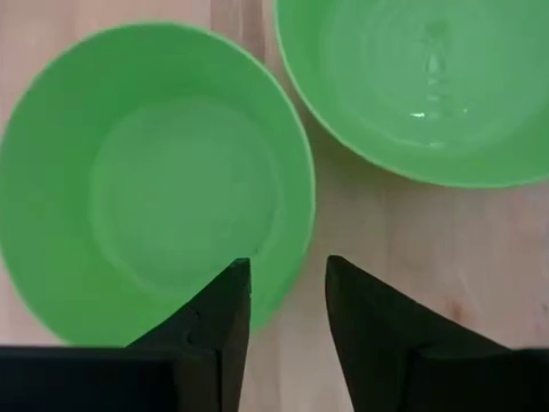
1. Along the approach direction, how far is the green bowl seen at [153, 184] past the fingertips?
6 cm or so.
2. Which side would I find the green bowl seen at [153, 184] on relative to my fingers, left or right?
It's left for the green bowl seen at [153, 184].
